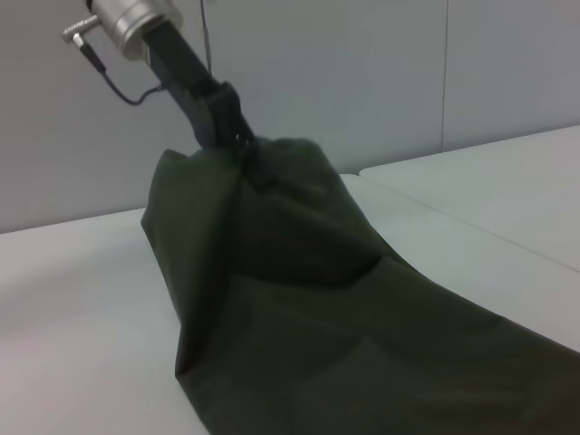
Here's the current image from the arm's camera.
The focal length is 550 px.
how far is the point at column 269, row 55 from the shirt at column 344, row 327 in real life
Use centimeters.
Looks like 47.1 centimeters.

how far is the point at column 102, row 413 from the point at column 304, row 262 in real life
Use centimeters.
Looks like 20.4 centimeters.

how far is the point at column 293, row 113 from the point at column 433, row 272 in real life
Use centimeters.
Looks like 38.0 centimeters.

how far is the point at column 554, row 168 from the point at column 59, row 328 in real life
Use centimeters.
Looks like 69.0 centimeters.

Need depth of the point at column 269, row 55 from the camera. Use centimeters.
I'd estimate 76.5 centimeters.

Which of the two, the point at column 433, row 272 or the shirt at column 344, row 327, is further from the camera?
The more distant is the point at column 433, row 272.

